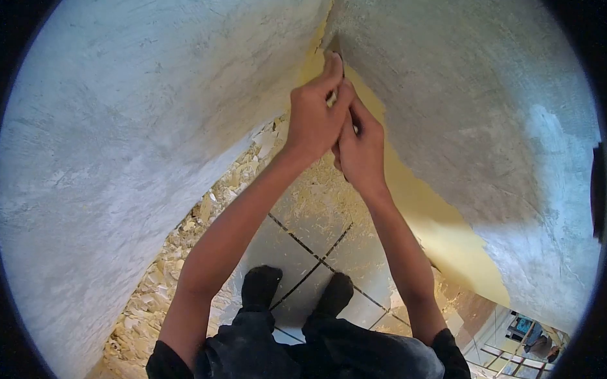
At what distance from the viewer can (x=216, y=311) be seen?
1.680 ft

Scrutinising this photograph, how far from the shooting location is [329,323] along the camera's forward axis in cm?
51.3

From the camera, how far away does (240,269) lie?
527mm

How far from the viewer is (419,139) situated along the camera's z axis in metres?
0.26

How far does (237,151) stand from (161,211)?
0.23m

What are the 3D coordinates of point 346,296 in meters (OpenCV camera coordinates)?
(0.135, 0.333, 0.551)

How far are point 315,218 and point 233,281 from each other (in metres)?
0.31

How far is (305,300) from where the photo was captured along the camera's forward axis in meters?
0.54

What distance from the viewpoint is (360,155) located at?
8.86 inches

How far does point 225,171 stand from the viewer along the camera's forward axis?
0.51 meters

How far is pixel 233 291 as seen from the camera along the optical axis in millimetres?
520

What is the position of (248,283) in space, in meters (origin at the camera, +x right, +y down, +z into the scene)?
(-0.159, 0.270, 0.513)

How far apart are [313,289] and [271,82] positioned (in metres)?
0.55

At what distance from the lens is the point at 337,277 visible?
0.56 meters

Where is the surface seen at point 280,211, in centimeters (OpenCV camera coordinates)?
(-6.3, 5.9, 53.6)
